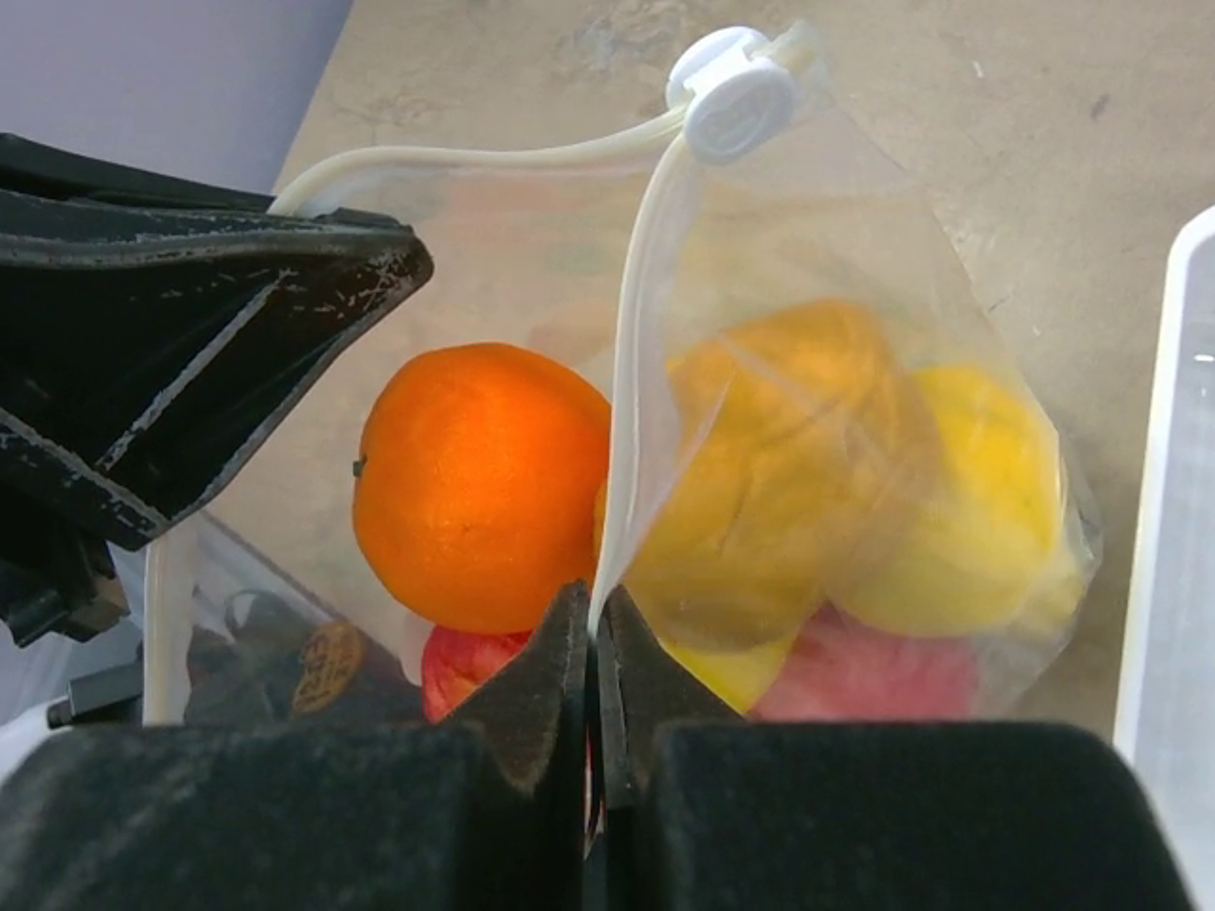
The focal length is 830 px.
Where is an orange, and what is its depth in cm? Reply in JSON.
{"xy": [485, 441], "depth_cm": 18.5}
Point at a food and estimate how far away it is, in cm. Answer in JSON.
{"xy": [809, 473], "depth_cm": 17.9}
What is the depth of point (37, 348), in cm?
13.7
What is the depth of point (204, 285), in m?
0.15
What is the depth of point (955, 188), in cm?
35.7
